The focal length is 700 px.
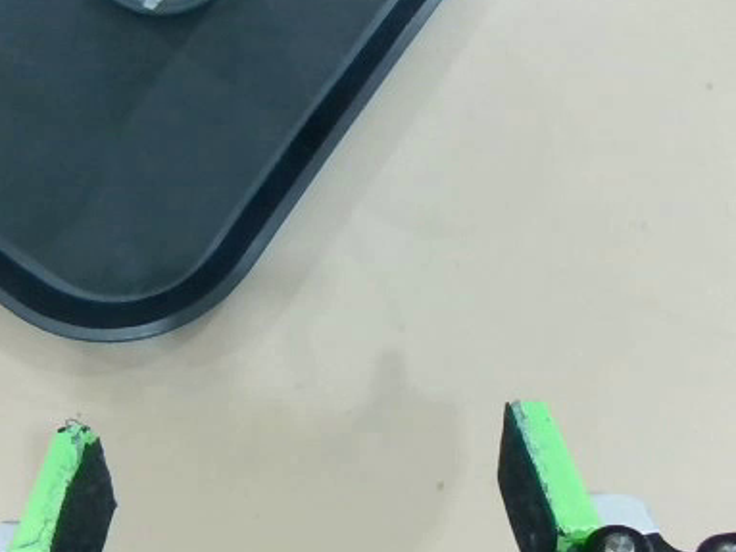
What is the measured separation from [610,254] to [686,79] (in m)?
0.098

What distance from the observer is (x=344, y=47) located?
25.6 centimetres

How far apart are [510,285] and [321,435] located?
0.091 meters

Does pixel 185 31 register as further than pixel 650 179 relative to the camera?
No

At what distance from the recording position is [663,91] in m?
0.293

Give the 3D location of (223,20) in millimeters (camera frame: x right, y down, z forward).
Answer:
(-53, -95, 245)

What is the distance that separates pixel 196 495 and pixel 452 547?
3.89 inches

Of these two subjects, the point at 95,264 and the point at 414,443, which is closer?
the point at 95,264

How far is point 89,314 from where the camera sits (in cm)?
22.2

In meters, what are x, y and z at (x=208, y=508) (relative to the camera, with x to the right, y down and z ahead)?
(-0.056, 0.082, 0.234)

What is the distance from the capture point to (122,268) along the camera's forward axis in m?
0.230

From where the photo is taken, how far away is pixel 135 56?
0.236 meters

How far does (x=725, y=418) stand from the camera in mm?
289

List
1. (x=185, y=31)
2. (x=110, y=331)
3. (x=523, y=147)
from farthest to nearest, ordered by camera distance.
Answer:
(x=523, y=147) > (x=185, y=31) > (x=110, y=331)

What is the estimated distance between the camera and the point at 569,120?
27.9 cm

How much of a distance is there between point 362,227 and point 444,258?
0.033 metres

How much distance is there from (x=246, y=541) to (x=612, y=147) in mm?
215

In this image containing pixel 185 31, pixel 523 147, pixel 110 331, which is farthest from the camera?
pixel 523 147

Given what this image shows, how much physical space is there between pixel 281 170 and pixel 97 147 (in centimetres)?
6.6

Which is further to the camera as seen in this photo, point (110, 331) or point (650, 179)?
point (650, 179)

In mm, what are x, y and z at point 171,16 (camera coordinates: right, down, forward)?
(-72, -97, 241)

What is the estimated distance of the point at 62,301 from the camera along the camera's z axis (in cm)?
22.1

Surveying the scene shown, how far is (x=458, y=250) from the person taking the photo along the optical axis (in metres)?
0.263
